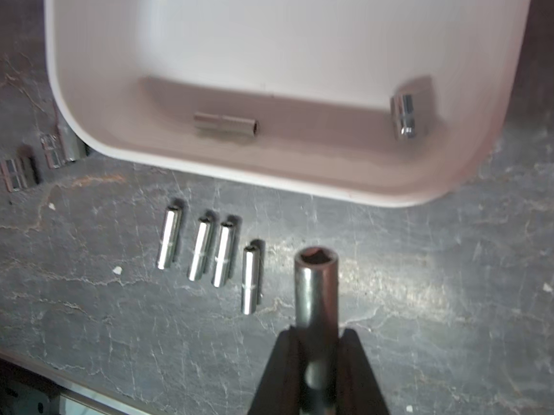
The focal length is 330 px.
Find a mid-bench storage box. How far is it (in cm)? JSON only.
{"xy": [51, 47], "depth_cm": 18.5}
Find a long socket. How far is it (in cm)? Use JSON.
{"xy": [314, 283], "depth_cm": 8.6}
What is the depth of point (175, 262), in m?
0.265
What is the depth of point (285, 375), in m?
0.075
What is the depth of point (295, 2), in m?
0.214
